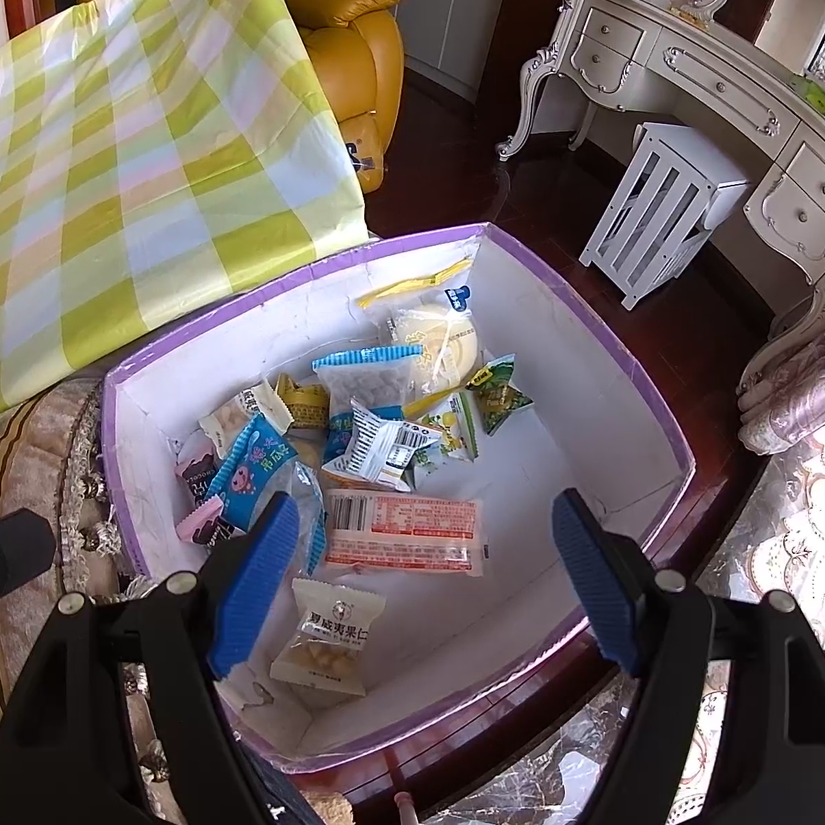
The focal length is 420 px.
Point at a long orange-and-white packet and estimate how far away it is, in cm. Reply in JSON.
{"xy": [405, 536], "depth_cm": 25.5}
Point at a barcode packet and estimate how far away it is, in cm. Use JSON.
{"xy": [385, 447], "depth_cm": 25.5}
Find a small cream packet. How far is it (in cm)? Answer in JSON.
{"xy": [326, 635], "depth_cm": 24.0}
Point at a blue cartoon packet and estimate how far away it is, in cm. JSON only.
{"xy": [251, 471], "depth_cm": 25.0}
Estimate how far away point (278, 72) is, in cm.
24.2
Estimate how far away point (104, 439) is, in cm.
18.1
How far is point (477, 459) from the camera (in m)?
0.337
